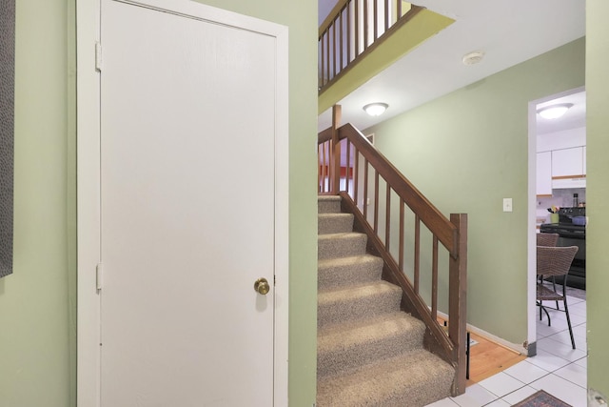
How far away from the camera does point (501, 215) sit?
7.71 feet

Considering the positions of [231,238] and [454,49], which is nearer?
[231,238]

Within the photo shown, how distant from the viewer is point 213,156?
40.4 inches

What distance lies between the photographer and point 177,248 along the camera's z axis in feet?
3.25

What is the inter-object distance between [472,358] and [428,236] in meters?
1.24

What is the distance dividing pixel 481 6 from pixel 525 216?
5.40 feet

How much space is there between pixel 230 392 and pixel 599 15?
167 cm

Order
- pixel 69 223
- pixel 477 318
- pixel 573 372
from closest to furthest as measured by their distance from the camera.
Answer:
1. pixel 69 223
2. pixel 573 372
3. pixel 477 318

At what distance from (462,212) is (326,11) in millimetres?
3847

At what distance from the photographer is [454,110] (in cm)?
277

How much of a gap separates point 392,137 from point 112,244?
3514 mm

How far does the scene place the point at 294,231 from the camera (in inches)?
46.2

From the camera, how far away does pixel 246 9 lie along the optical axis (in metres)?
1.08

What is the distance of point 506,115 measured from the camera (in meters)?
2.31

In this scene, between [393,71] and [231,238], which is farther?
[393,71]

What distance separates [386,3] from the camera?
2.28m

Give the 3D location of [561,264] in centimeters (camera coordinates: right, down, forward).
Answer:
(238, 56, 237)

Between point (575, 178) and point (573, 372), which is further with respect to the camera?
point (575, 178)

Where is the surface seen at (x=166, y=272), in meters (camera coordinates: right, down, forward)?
(-0.53, 0.26, 0.98)

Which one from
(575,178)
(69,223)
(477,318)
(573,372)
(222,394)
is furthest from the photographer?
(575,178)

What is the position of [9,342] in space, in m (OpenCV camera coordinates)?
(-0.96, 0.45, 0.84)

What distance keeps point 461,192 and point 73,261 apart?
10.1 feet

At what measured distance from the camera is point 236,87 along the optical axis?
41.4 inches
